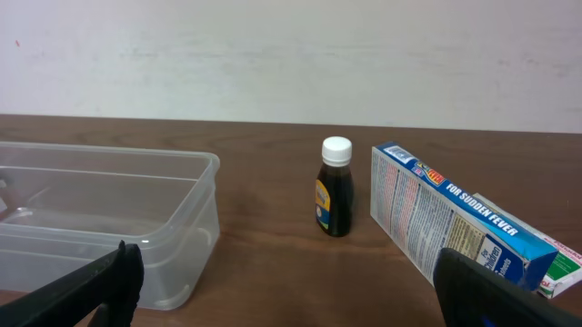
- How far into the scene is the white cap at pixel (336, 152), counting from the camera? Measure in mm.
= 290
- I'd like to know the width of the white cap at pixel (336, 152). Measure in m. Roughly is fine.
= 0.03
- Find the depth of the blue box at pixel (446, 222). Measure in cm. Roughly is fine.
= 24
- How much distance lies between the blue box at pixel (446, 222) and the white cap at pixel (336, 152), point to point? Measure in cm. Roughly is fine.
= 11
